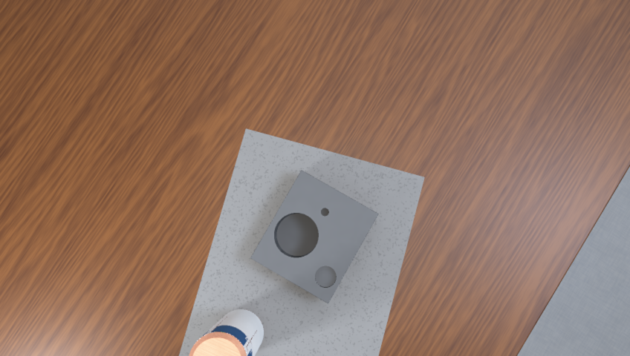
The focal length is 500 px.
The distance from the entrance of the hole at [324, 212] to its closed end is 9 mm.
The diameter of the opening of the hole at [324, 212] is 9 mm.
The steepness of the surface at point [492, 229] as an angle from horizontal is 0°.
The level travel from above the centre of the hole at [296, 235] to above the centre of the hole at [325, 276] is 55 mm.
